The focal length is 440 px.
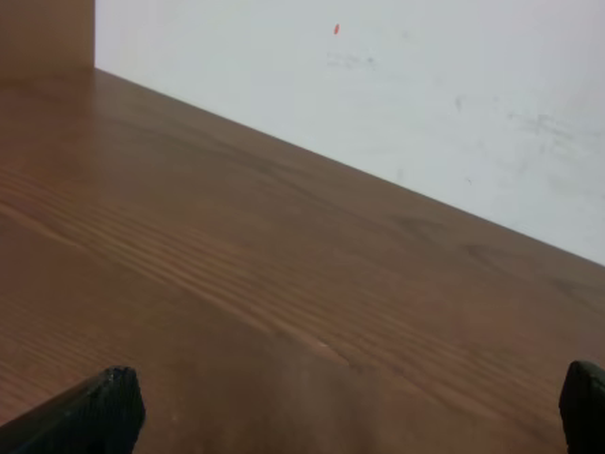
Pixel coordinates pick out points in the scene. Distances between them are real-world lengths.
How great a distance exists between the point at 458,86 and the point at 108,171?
1.362 ft

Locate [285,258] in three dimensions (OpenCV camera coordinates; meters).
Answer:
(-0.015, 0.029, 0.419)

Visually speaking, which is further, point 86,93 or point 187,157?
point 86,93

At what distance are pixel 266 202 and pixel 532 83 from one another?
13.56 inches

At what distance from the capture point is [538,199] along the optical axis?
55.8cm

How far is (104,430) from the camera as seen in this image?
0.086 metres

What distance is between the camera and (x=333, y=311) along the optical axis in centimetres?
37.0

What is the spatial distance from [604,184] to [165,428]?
0.553 metres

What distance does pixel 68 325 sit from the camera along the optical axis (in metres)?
0.302

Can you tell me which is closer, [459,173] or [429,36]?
[429,36]

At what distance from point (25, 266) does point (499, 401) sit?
14.46 inches

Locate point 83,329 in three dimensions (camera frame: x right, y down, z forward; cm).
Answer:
(-14.2, 6.7, 30.2)

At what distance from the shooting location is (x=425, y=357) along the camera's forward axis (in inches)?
13.73

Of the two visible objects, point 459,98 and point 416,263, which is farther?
point 459,98

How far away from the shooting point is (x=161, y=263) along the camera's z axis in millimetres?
373

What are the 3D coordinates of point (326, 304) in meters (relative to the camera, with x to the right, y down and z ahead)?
(0.021, 0.066, 0.377)

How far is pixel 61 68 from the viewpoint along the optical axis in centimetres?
66.2

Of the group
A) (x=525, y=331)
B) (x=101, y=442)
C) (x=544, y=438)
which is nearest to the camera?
(x=101, y=442)

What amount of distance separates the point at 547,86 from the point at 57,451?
0.576 metres

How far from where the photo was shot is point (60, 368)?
0.901 feet

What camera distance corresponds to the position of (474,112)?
0.543 metres

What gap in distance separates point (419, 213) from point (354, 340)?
264 millimetres

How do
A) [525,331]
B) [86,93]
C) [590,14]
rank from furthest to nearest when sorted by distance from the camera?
[86,93] → [590,14] → [525,331]
